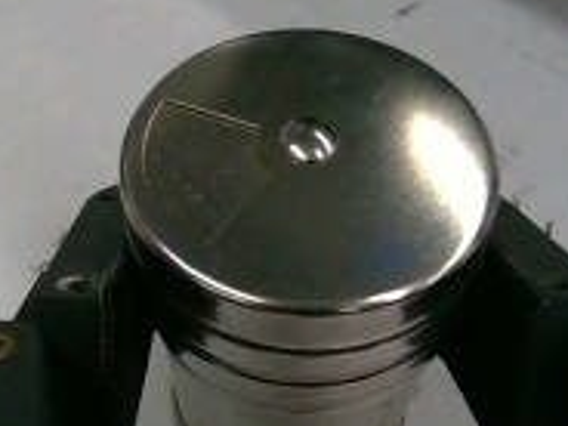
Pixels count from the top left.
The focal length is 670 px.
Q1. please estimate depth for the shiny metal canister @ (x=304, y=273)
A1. 5.4cm

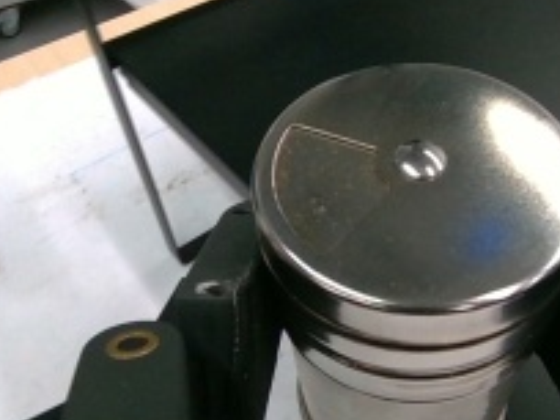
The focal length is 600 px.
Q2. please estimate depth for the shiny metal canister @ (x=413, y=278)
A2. 6.1cm

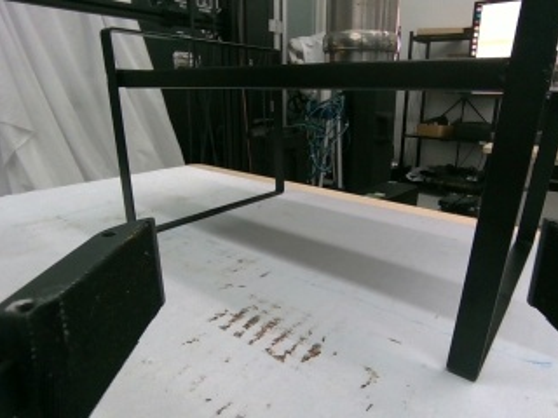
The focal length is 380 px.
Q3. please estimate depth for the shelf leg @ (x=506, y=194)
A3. 14.6cm

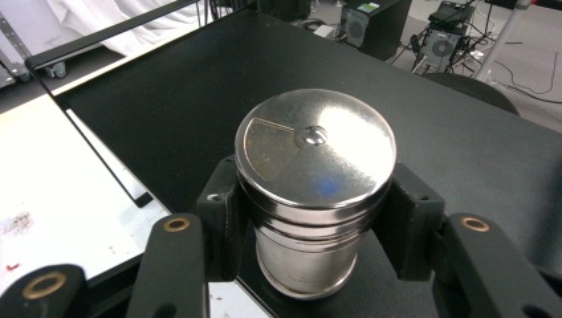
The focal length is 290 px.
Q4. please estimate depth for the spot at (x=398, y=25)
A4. 158.8cm

